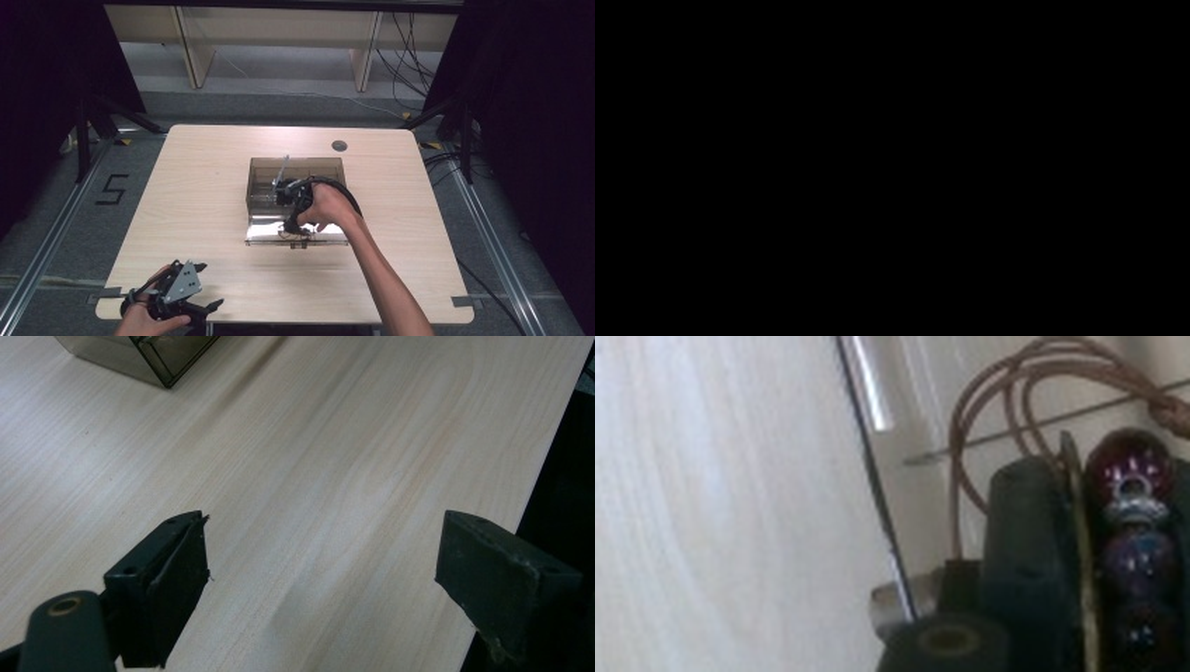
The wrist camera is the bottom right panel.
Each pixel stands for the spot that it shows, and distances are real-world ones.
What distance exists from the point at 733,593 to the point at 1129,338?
129 mm

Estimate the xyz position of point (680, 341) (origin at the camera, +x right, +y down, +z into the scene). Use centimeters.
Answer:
(-5.7, -4.5, 21.9)

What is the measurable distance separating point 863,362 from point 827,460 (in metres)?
0.028

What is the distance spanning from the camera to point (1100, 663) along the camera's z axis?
0.088 meters

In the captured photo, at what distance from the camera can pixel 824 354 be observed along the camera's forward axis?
0.208 metres

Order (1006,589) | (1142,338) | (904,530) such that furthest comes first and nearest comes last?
(904,530) > (1142,338) > (1006,589)

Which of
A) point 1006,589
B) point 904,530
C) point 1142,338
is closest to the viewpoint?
point 1006,589

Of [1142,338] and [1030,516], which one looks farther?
[1142,338]

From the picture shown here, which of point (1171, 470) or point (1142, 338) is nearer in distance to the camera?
point (1171, 470)

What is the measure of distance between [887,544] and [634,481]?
0.074 meters

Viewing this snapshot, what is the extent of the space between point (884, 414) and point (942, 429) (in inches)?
0.65

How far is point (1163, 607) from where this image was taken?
3.34 inches

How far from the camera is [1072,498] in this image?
10.4cm

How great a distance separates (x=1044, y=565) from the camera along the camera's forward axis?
0.269ft

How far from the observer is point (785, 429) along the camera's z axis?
0.213 metres

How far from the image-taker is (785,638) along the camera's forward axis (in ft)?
0.725

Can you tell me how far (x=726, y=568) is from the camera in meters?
0.223

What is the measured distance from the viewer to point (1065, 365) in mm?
189

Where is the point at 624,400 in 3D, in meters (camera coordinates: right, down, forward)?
(-0.073, -0.029, 0.225)

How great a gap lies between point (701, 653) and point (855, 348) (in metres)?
0.096

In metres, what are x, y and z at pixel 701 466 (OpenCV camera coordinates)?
(-0.051, -0.010, 0.221)
